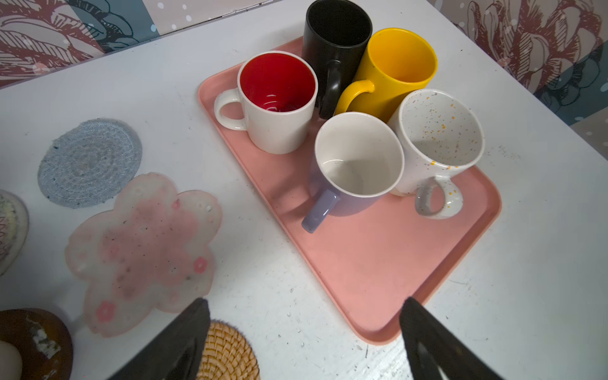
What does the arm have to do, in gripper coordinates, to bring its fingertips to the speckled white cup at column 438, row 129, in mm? right: 169 mm / up: 27 mm / forward: 198 mm
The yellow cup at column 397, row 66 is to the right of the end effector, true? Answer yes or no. yes
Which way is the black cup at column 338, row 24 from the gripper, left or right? right
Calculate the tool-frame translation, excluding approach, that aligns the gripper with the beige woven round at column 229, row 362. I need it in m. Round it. left: 0.07 m / down: 0.14 m
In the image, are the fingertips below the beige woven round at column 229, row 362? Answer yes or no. no
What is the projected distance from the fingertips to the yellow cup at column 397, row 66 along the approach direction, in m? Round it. 0.26 m
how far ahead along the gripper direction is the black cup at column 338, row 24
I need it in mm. 279 mm
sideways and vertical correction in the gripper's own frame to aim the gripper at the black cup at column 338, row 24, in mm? right: 52 mm / up: 138 mm
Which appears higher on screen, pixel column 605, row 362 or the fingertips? the fingertips
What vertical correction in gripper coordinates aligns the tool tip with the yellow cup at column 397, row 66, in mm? up: 92 mm
